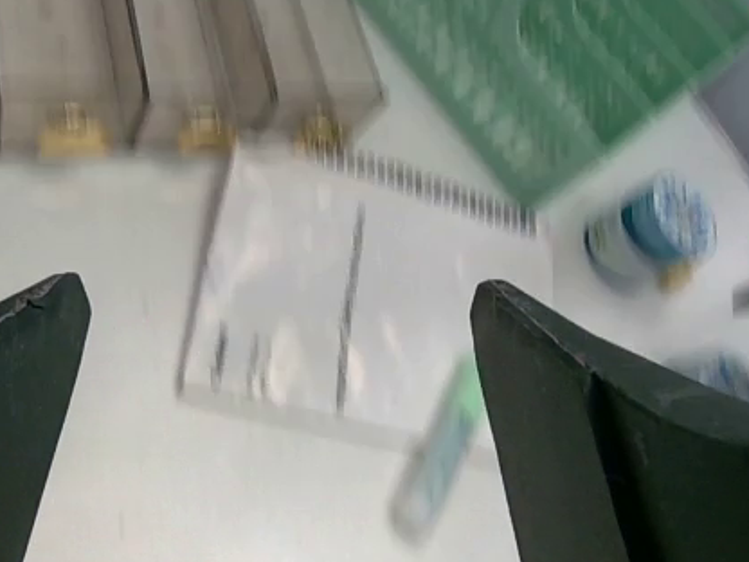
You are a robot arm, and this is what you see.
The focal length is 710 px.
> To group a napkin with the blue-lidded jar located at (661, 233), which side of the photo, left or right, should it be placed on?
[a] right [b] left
a
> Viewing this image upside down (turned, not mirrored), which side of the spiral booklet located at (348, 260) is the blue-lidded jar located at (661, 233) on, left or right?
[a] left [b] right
a
